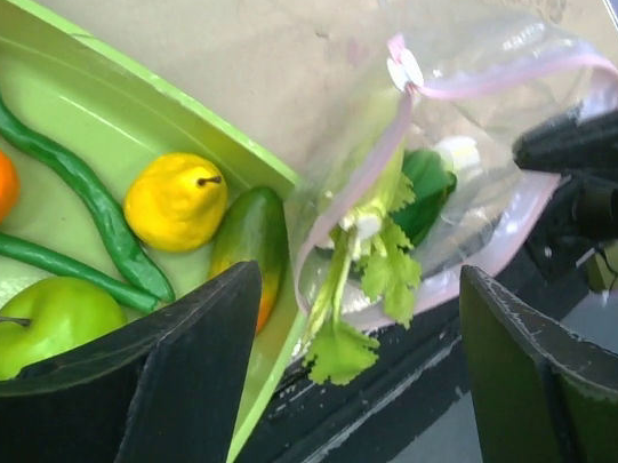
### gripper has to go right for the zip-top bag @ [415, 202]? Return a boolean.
true

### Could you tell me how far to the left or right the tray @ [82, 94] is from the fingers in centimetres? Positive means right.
-22.5

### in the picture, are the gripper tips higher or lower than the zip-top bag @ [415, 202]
lower

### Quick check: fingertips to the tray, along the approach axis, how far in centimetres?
22.7

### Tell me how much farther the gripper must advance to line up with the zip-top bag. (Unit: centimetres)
9.2

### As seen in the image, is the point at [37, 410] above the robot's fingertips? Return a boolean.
false

